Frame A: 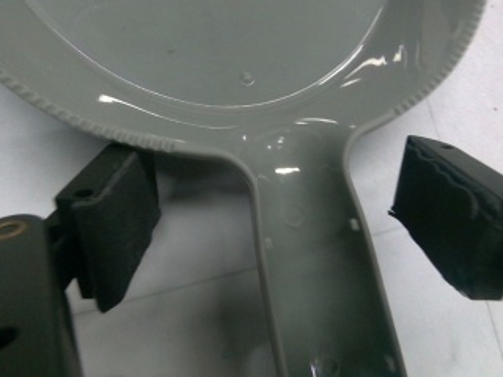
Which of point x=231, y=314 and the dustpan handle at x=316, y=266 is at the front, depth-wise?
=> the dustpan handle at x=316, y=266
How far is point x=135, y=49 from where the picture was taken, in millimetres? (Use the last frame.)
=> approximately 108 millimeters
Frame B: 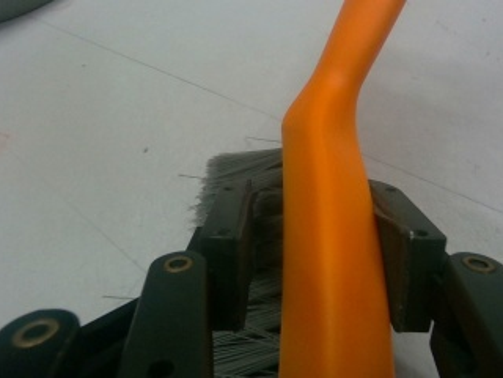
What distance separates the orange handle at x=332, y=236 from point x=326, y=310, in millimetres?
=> approximately 17 millimeters
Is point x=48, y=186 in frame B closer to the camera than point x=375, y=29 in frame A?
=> no
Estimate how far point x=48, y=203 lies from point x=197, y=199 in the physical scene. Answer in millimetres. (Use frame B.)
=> approximately 87 millimeters
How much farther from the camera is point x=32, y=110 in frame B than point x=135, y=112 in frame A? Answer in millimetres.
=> 137 millimeters
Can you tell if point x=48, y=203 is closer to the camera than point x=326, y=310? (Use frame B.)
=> no
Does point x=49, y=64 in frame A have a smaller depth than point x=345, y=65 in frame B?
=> yes
